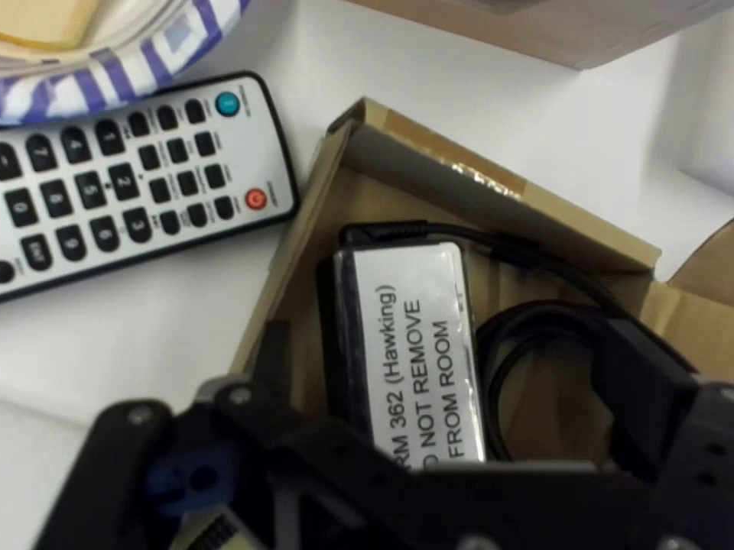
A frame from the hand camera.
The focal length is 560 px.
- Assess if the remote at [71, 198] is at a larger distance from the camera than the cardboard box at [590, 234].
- No
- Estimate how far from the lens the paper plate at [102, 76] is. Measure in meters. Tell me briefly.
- 0.162 metres.
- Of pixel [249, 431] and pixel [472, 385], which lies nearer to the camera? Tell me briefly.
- It's pixel [249, 431].
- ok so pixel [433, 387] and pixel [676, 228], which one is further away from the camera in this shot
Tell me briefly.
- Pixel [676, 228] is deeper.
